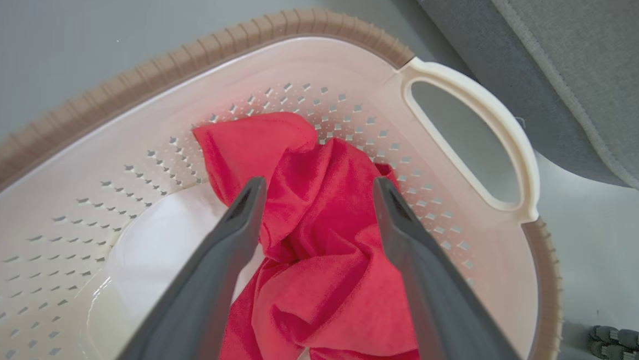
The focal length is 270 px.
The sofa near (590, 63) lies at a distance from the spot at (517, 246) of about 166 millimeters.
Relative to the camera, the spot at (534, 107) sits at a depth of 250 millimeters.
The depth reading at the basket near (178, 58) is 88 millimeters.
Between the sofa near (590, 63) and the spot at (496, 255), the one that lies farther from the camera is the sofa near (590, 63).
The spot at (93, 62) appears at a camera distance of 169 millimeters.
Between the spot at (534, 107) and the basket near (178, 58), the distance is 299 millimeters.
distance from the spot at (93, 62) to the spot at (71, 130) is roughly 138 millimeters
